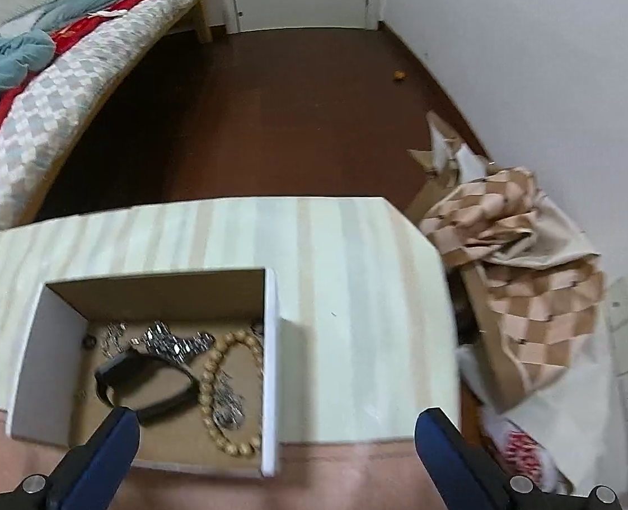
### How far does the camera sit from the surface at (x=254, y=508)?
About 7.2 inches.

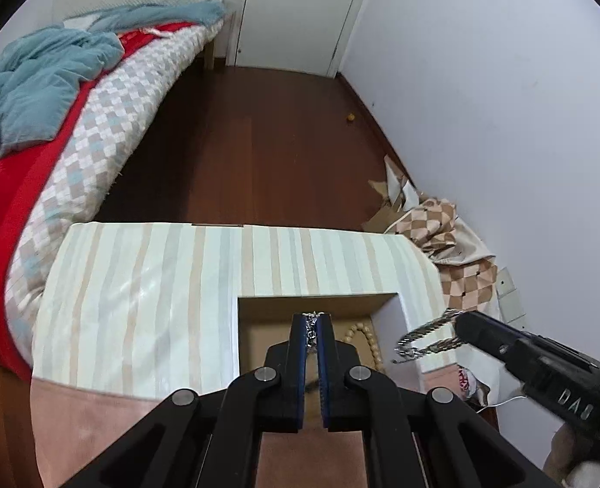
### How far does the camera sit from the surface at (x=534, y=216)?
About 22.1 inches.

